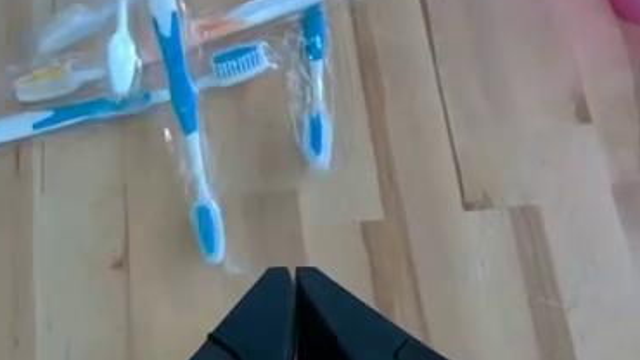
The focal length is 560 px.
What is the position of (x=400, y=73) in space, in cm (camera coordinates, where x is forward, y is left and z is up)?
(32.6, -4.4, 5.9)

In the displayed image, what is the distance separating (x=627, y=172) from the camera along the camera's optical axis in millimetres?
336

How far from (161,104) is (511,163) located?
19.2 cm

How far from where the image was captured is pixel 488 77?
1.106 ft

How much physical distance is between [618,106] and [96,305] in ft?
1.01

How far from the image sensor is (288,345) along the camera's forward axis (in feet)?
0.24

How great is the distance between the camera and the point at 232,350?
70mm

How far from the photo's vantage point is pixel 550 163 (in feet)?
1.08

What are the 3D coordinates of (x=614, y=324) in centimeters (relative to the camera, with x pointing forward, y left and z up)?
(30.8, -15.1, -7.5)

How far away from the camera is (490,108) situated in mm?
331

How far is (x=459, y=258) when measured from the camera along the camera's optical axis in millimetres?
301

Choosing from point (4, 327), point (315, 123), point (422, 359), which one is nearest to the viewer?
point (422, 359)

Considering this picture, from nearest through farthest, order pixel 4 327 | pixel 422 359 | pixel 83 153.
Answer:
pixel 422 359
pixel 4 327
pixel 83 153

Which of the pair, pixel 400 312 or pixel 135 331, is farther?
pixel 400 312

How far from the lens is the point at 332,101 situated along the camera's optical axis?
0.31 meters

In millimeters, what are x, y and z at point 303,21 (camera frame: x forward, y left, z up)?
(321, 10, 89)

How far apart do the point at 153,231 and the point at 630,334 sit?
0.25 meters

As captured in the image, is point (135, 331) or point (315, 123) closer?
point (135, 331)

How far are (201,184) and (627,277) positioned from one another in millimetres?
230

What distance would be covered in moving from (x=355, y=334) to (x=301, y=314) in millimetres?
15

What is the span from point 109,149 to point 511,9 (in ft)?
0.81

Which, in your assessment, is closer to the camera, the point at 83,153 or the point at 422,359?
the point at 422,359

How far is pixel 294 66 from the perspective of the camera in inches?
12.36
